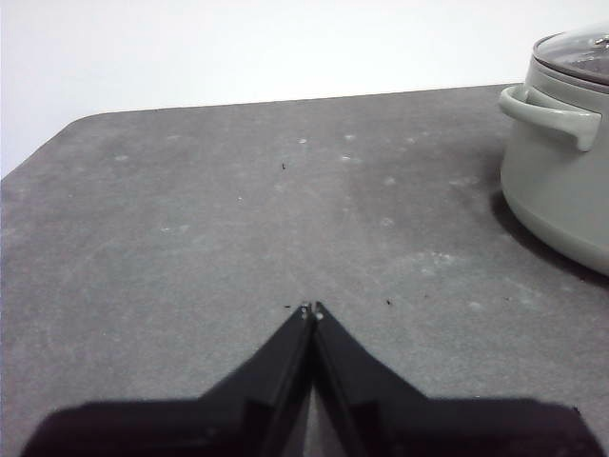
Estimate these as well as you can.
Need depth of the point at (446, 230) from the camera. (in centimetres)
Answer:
Estimated at 38.1 cm.
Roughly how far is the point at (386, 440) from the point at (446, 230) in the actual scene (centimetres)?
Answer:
I'd say 34.7 cm.
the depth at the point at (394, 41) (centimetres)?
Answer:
About 71.9 cm from the camera.
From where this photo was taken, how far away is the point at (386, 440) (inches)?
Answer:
Maybe 2.1 in.
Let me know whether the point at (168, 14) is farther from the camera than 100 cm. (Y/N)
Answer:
N
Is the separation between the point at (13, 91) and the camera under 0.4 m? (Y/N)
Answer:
N
